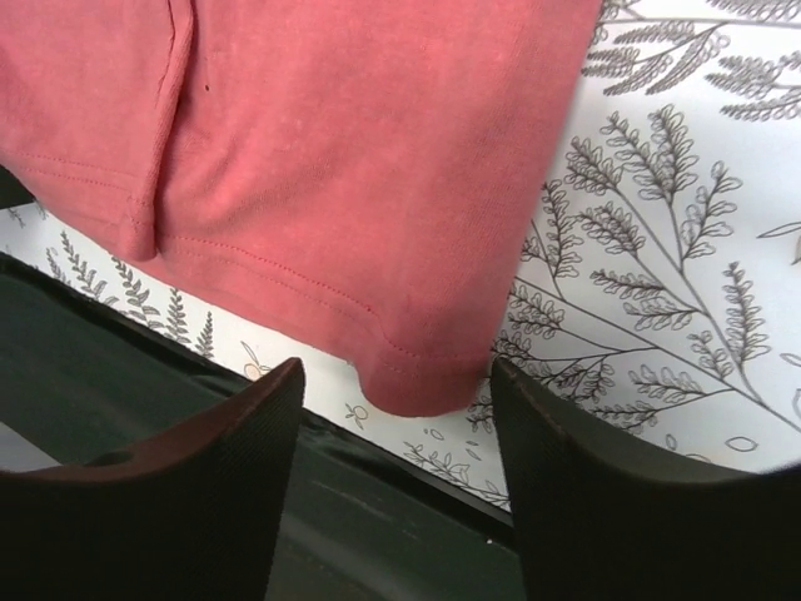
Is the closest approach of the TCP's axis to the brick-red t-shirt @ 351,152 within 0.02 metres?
No.
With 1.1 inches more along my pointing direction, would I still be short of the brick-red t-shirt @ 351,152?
Yes.
